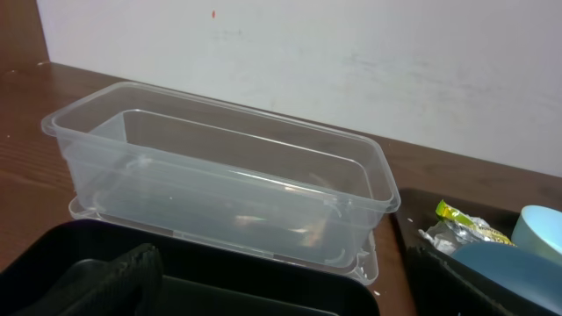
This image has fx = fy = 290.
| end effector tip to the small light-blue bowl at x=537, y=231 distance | 39 cm |
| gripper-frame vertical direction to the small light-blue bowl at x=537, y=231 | down |
